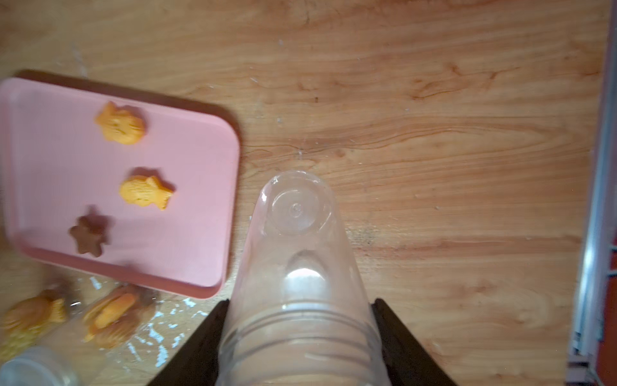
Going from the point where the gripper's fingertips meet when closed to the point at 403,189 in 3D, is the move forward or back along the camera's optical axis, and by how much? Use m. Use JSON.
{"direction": "forward", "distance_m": 0.155}

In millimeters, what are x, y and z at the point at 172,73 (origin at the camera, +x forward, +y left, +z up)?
(250, 150, 123)

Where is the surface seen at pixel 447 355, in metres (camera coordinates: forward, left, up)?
(0.282, -0.190, -0.203)

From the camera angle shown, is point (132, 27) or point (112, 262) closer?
point (132, 27)

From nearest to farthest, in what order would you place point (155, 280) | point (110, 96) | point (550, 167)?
point (550, 167), point (110, 96), point (155, 280)

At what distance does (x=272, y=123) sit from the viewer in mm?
250

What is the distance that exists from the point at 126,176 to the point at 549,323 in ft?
1.809

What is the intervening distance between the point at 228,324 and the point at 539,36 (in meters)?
0.346

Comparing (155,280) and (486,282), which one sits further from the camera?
(155,280)

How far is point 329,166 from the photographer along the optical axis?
0.252 meters

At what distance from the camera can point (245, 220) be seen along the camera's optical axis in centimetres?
27.4

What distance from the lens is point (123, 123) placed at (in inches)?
9.65

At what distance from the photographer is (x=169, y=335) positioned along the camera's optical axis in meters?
0.318

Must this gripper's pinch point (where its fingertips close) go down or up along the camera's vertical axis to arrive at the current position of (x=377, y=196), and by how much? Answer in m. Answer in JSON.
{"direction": "up", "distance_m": 0.041}

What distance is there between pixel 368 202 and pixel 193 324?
0.959 feet

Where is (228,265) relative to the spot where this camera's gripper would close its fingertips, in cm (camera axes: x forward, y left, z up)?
(19.1, 9.8, -4.4)

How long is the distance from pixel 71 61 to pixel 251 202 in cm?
26.4

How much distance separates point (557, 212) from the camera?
0.239 metres

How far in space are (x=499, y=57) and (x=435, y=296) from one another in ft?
0.842

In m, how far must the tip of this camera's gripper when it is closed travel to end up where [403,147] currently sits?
0.207

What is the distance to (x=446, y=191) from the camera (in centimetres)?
24.6

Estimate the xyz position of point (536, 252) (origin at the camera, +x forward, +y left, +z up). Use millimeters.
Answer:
(249, -271, -70)

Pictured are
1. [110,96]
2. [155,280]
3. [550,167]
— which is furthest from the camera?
[155,280]

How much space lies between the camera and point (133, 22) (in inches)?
9.58

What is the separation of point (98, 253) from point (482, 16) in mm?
509

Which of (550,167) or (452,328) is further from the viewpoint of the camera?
(452,328)

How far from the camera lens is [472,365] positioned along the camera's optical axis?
28.1 cm
